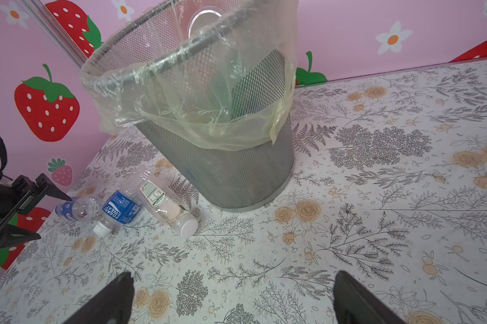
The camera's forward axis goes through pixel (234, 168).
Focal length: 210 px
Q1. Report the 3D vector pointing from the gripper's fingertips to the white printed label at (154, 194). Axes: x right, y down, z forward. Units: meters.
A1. -0.158, 0.000, 0.320

